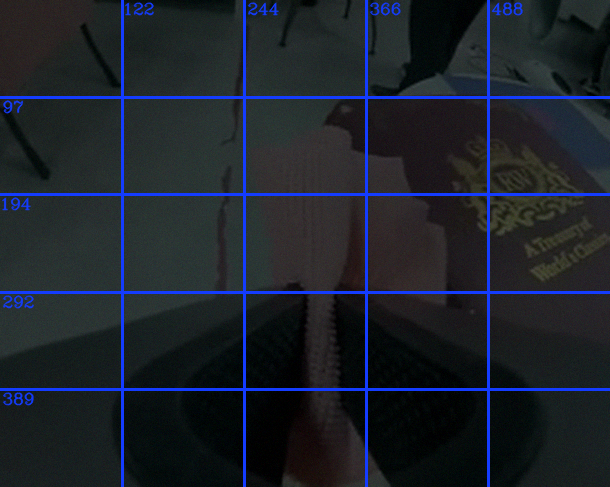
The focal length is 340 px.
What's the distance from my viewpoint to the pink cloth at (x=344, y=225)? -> 11.4 centimeters.
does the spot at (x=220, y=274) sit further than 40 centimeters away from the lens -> Yes.
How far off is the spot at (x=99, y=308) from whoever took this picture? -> 75.4 centimeters.
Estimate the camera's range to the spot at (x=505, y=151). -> 18.8 centimeters.
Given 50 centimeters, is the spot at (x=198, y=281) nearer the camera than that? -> No.
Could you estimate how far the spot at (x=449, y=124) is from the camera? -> 19.3 centimeters.
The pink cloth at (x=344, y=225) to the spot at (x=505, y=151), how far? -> 14.2 centimeters.
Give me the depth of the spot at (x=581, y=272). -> 14.8 centimeters.
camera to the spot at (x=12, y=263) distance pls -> 73.2 centimeters.
